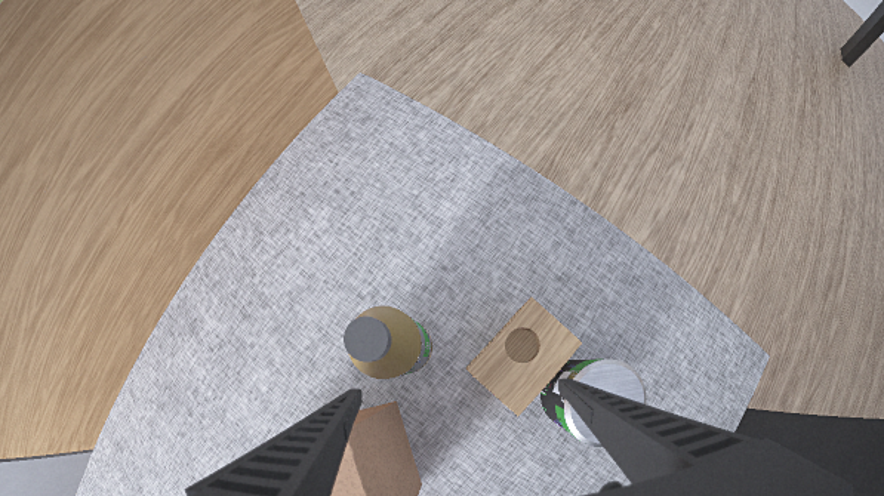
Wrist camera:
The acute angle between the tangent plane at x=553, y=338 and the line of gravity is 90°.
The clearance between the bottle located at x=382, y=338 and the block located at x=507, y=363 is 3.9 centimeters.
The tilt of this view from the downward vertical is 17°.
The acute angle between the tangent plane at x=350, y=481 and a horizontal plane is 0°.
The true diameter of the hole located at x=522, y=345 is 3.2 centimeters.
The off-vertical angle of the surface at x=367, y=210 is 90°.
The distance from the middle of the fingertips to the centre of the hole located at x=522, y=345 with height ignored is 5.6 centimeters.
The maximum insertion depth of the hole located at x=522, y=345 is 1.7 centimeters.
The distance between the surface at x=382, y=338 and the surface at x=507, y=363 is 13.0 centimeters.
